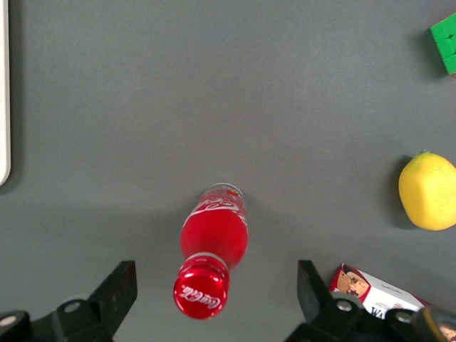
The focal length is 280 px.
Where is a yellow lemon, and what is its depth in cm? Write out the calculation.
Position in the image: (428, 177)
Edges: (427, 151), (427, 229)
Span in pixels = 229 - 151 = 78 px
Actual span ≈ 8.2 cm
Distance = focal length · actual span / span in pixels = 280 · 8.2 / 78 = 29.4 cm
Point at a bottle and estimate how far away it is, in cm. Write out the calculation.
Position in the image: (214, 235)
Edges: (181, 247), (243, 255)
Span in pixels = √((243 - 181)² + (255 - 247)²) = 63 px
Actual span ≈ 4.3 cm
Distance = focal length · actual span / span in pixels = 280 · 4.3 / 63 = 19.1 cm
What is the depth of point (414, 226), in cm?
32.3
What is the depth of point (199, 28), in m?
0.298
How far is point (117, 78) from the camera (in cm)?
30.4
